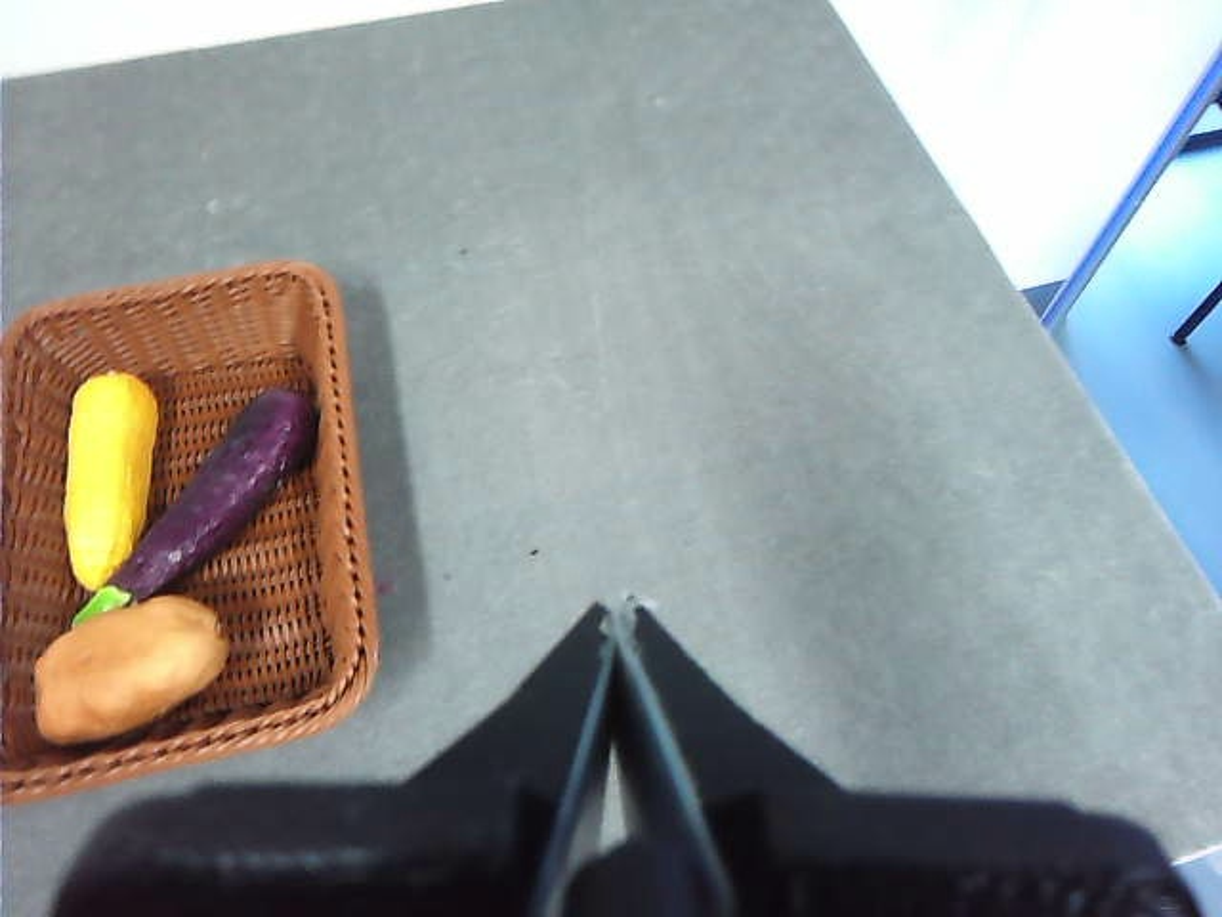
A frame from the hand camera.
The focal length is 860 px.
Q: Taking max over x of the image's centre point and the eggplant, which would be picked, the object or the centre?
(A) the centre
(B) the object
A: (A)
Q: To set a cup down right next to the basket at <210, 339>, which side of the image should it go on, left or right?
(A) right
(B) left
A: (B)
Q: When a scanner sweeps this picture from top to bottom, does it reach the potato earlier than the corn?
(A) no
(B) yes
A: (A)
Q: Suppose someone pokes the corn so it slides left in the picture; does it go toward the centre or away from the centre of the frame?
(A) toward the centre
(B) away from the centre
A: (B)
Q: From which side should air be blown at the corn to move it away from the photo's middle, left or right?
(A) left
(B) right
A: (B)
